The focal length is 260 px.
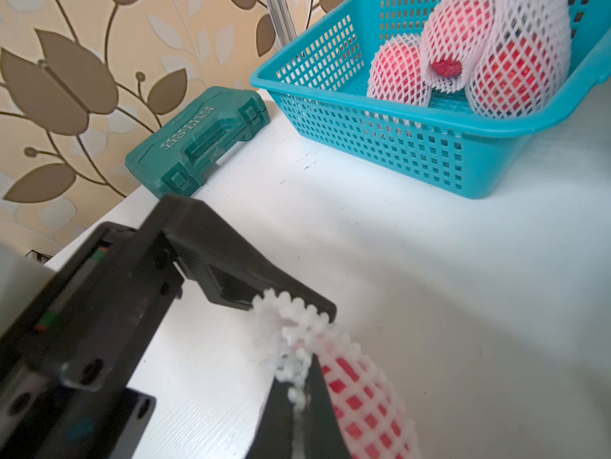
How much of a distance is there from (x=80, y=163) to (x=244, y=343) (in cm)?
52.6

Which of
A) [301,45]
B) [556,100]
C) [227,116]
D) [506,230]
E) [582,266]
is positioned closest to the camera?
[556,100]

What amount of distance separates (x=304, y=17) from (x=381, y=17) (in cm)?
26.4

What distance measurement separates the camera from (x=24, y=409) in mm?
74

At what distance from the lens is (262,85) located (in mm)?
334

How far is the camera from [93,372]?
0.273 ft

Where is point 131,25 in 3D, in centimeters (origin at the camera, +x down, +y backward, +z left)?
(-36.0, -46.4, 33.1)

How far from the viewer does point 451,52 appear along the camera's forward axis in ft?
0.90

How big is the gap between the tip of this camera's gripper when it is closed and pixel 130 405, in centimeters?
7.3

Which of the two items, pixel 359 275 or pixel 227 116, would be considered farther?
pixel 227 116

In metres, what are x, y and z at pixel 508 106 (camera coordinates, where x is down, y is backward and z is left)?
(-0.115, -0.267, -0.203)

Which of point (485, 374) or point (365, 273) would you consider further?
point (365, 273)

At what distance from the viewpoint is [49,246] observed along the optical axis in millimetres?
519

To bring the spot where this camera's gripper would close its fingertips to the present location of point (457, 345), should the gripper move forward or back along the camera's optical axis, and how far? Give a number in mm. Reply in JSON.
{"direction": "forward", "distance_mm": 93}

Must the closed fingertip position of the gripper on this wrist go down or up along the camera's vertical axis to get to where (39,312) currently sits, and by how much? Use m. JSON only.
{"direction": "up", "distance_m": 0.023}

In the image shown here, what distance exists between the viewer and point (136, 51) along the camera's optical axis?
48.4 centimetres

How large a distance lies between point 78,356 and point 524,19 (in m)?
0.38

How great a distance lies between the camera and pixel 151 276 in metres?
0.11

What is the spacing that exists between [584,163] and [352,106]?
206mm

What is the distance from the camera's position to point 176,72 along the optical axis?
1.788 feet

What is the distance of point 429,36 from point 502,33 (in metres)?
0.07

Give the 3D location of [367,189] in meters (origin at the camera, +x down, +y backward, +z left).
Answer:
(-0.043, -0.299, -0.071)

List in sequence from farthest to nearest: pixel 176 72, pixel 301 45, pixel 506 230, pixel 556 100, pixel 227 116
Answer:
1. pixel 176 72
2. pixel 227 116
3. pixel 301 45
4. pixel 506 230
5. pixel 556 100

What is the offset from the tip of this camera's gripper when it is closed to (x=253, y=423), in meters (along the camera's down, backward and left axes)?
(0.092, -0.105, 0.037)

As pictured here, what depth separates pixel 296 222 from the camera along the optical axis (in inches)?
12.04

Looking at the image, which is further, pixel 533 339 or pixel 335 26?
pixel 335 26

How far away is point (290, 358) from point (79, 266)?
0.09m
